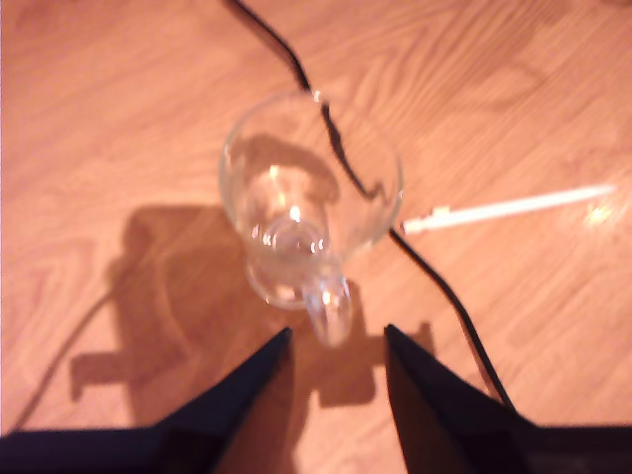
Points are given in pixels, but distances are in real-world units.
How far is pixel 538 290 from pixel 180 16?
289 mm

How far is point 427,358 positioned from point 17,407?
213 millimetres

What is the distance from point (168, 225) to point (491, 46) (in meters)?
0.255

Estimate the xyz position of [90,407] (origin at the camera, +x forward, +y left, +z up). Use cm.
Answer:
(22.2, 11.7, -8.0)

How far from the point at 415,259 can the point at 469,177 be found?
0.229ft

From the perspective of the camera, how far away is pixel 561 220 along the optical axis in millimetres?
287

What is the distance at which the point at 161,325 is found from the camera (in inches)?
9.35

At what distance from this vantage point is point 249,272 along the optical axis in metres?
0.252

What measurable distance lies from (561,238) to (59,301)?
0.293 metres

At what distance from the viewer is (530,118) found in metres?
0.308

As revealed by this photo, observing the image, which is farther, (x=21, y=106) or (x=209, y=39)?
(x=209, y=39)

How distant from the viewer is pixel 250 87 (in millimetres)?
288

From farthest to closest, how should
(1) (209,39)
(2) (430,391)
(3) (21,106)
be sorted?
(1) (209,39), (3) (21,106), (2) (430,391)

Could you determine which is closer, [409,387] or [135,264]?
[409,387]

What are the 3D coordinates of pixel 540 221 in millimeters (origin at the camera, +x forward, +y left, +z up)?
(285, -135, 16)

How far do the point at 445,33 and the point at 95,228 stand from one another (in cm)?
26.6

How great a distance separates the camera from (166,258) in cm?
24.9

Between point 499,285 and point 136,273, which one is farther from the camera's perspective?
point 499,285

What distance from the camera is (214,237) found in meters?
0.256

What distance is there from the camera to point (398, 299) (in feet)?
0.845

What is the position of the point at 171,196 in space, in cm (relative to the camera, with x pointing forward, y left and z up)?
(26.0, 9.1, 2.9)

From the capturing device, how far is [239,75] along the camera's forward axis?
0.289m

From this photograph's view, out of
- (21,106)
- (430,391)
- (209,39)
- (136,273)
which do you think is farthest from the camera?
(209,39)
